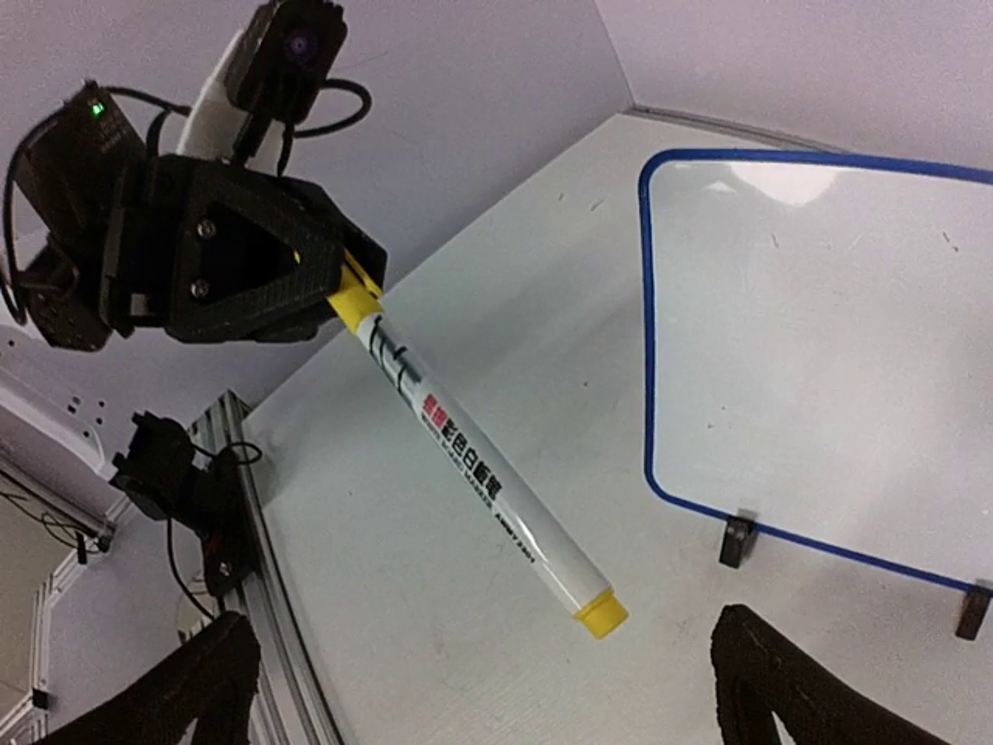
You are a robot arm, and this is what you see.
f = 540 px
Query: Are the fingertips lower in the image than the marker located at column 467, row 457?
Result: Yes.
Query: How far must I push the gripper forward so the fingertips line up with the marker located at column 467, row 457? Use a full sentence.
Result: Looking down the gripper's axis, the fingertips are behind the marker located at column 467, row 457 by 3.5 cm.
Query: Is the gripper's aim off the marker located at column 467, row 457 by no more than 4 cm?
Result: yes
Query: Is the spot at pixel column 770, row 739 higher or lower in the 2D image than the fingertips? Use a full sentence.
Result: The spot at pixel column 770, row 739 is lower in the 2D image.
